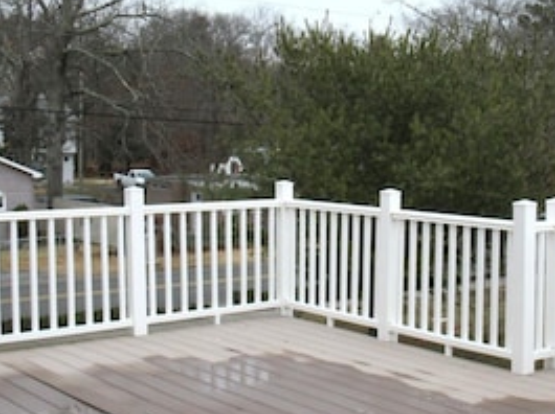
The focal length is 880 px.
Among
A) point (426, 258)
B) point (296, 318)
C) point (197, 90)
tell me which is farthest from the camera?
point (197, 90)

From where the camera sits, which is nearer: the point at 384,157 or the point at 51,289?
the point at 51,289

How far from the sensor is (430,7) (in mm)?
25582

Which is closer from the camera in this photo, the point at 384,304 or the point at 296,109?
the point at 384,304

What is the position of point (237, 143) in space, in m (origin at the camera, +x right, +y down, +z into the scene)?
(-0.55, -0.92, 12.74)

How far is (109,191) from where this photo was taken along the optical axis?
1316 inches

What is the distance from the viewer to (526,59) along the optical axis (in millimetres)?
12334

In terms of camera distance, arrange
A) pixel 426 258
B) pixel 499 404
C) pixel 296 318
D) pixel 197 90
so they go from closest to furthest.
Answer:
pixel 499 404, pixel 426 258, pixel 296 318, pixel 197 90

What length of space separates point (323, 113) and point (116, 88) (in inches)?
729

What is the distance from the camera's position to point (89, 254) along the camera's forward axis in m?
5.10

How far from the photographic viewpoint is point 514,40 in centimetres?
1326

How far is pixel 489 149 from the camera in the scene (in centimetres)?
1056

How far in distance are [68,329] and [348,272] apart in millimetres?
1762

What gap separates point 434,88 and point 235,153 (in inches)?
130

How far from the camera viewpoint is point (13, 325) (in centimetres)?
526

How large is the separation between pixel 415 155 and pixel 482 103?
1207mm

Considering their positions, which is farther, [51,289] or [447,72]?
[447,72]

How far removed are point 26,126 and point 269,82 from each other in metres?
18.5

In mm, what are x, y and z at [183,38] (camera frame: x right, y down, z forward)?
(-2765, -5055, 26767)

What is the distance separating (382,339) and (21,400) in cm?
212

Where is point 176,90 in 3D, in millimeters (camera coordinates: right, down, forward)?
(-2969, -3512, 26994)

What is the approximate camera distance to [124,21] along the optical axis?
26.9 meters

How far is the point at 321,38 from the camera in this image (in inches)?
445
